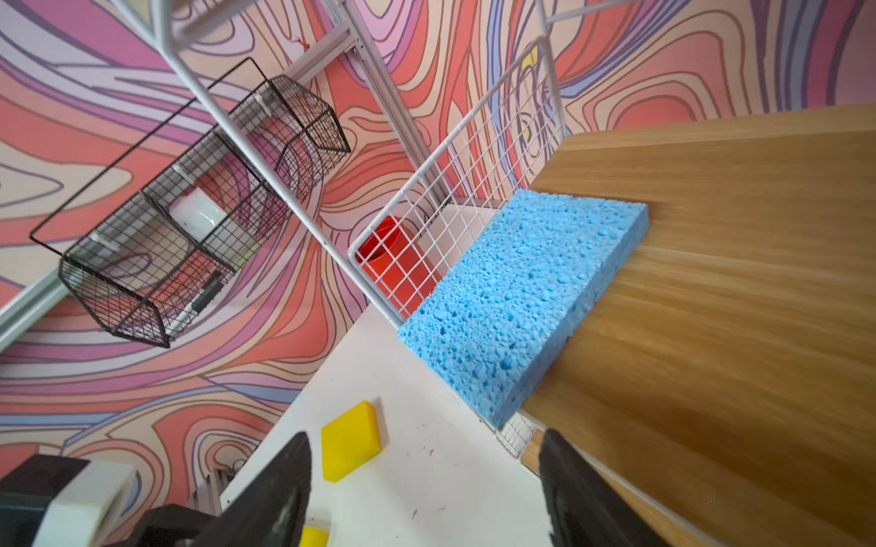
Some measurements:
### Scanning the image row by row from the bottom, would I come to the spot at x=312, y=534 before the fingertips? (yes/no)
Yes.

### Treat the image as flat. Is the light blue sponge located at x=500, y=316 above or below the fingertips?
Above.

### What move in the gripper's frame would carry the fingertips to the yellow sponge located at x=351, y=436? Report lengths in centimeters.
left: 9.7, then down: 31.0, then forward: 23.7

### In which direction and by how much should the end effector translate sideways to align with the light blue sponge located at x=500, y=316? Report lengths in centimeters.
right: 4.0

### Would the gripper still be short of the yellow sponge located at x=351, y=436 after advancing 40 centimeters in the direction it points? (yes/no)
No.

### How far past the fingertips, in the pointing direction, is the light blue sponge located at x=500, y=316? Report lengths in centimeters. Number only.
6.2

